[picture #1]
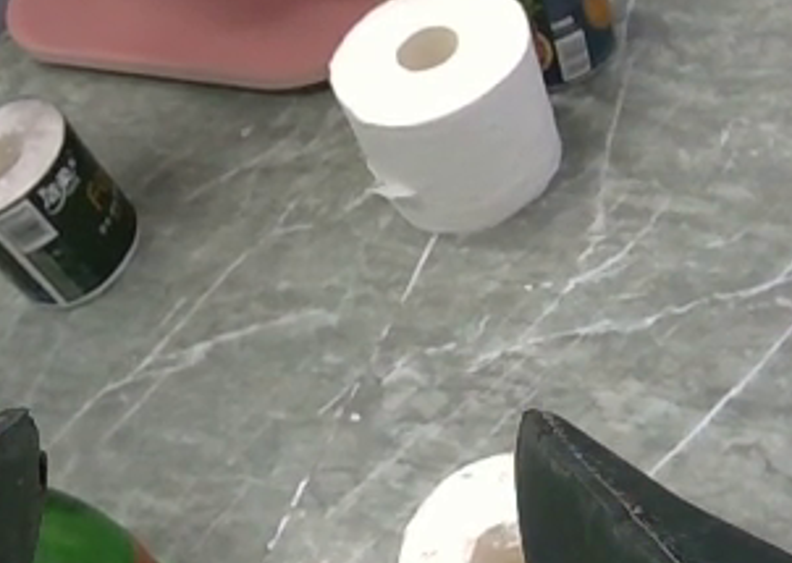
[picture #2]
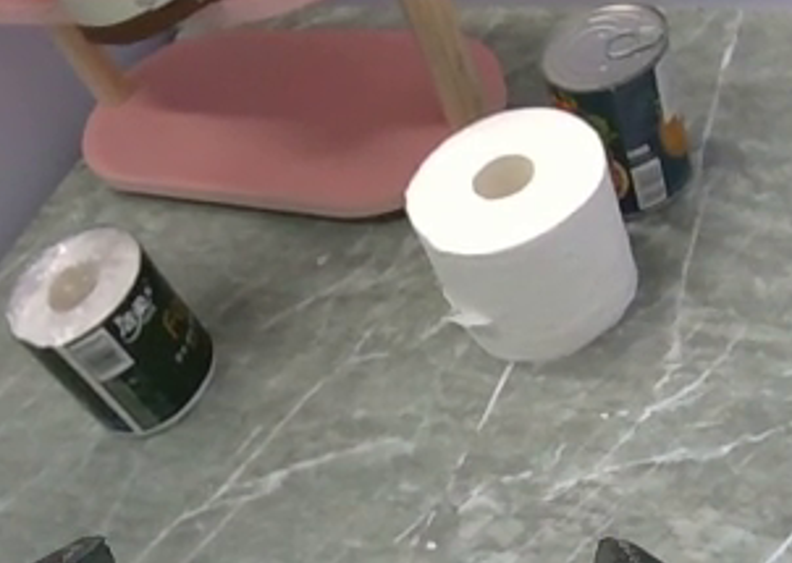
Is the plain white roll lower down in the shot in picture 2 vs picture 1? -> Yes
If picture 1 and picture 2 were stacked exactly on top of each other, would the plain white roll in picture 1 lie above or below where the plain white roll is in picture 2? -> Above
